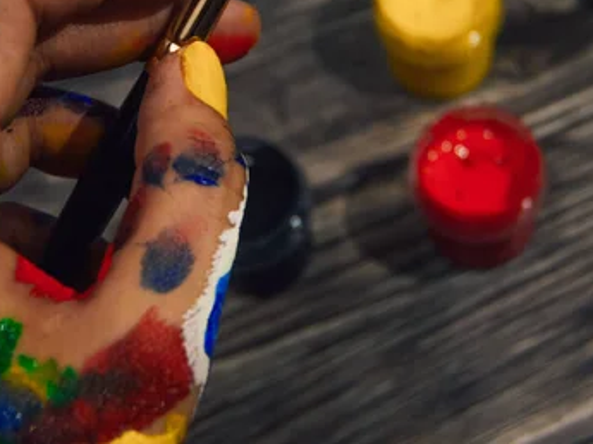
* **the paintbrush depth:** 387 mm
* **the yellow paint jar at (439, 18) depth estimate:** 468 mm
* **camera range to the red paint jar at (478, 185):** 460 mm
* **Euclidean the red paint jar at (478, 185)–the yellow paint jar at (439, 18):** 44 mm
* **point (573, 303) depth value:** 458 mm
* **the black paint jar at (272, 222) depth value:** 453 mm
